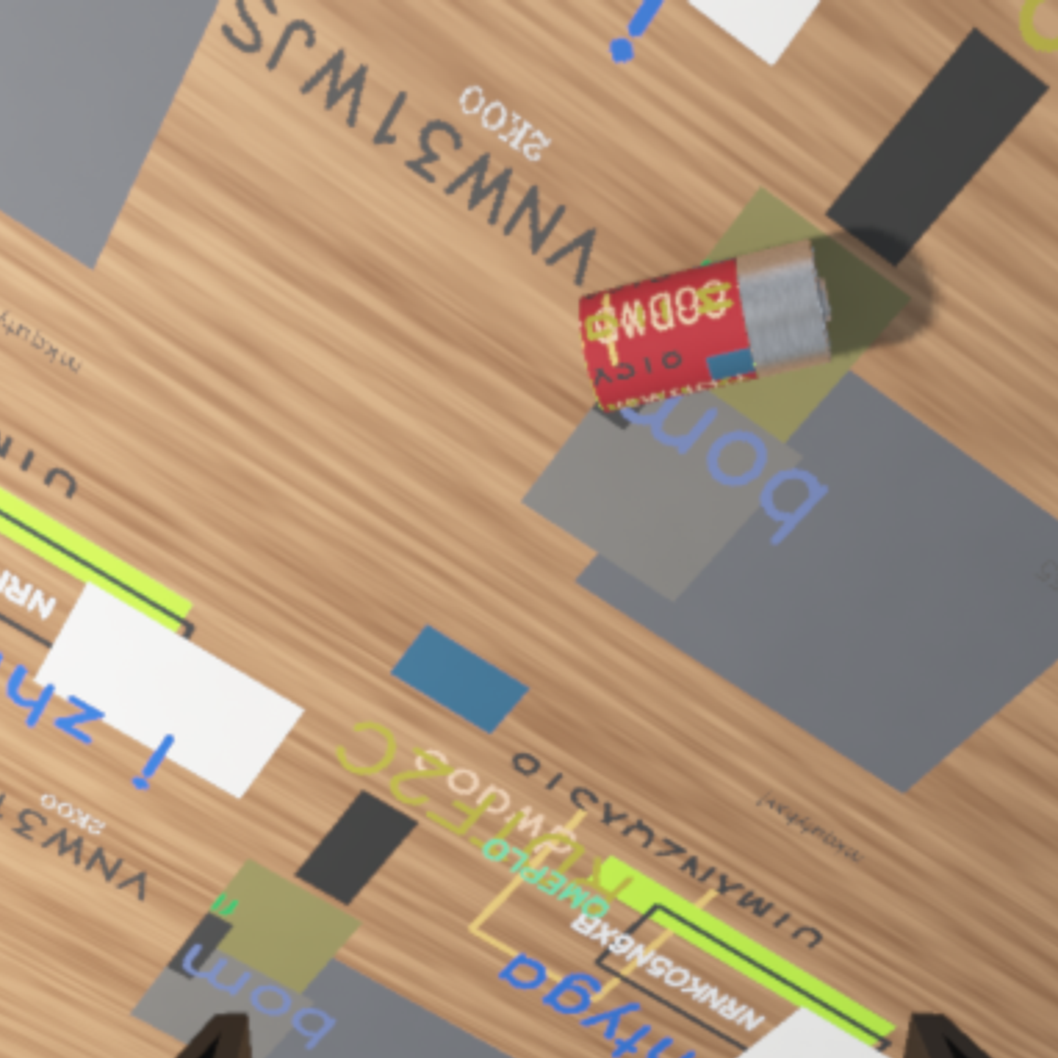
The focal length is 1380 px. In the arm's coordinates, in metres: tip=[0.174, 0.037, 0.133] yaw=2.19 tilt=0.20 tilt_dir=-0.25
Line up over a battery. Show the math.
Battery: pixel (704, 328)
Spot straight below the gripper: (662, 382)
Error right in the image ≈ 0.008 m
Error up in the image ≈ 0.013 m
Image right, in the arm's axes = (cos(yaw), sin(yaw)) = (cos(2.19), sin(2.19)) = (-0.580, 0.814)
Image up, in the arm's axes = (-sin(yaw), cos(yaw)) = (-0.814, -0.580)
Move = error right × image right + error up × image up = 0.008 × (-0.580, 0.814) + 0.013 × (-0.814, -0.580) = (-0.015, -0.001) m
Target = tip + move = (0.174, 0.037) + (-0.015, -0.001) = (0.159, 0.036) m
Length of the move = √((-0.015)² + (-0.001)²) = 0.015 m
Lined up before the move (within 0.02 m)? 0.015 < 0.02, so yes
